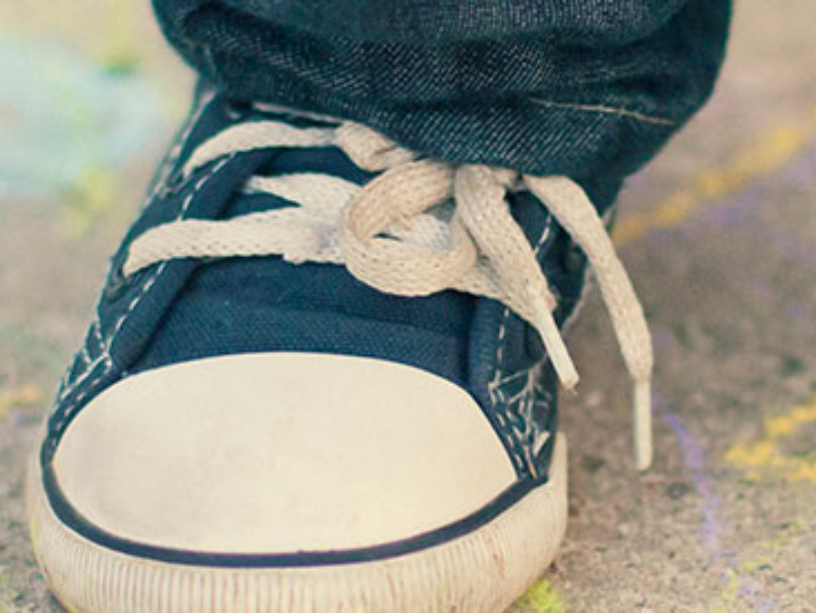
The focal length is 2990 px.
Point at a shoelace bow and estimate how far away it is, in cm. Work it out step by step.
Location: (415, 237)
Opposite edges: (175, 168), (647, 306)
Size in pixels = √((647 - 175)² + (306 - 168)²) = 492 px
Physical size ≈ 6.6 cm
Depth = focal length · physical size / size in pixels = 2990 · 6.6 / 492 = 40.1 cm
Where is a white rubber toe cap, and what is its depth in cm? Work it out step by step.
Location: (279, 455)
Opposite edges: (56, 460), (500, 451)
Size in pixels = √((500 - 56)² + (460 - 451)²) = 444 px
Physical size ≈ 5.6 cm
Depth = focal length · physical size / size in pixels = 2990 · 5.6 / 444 = 37.7 cm
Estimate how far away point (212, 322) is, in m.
0.392
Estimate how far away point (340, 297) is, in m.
0.394
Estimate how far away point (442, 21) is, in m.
0.392
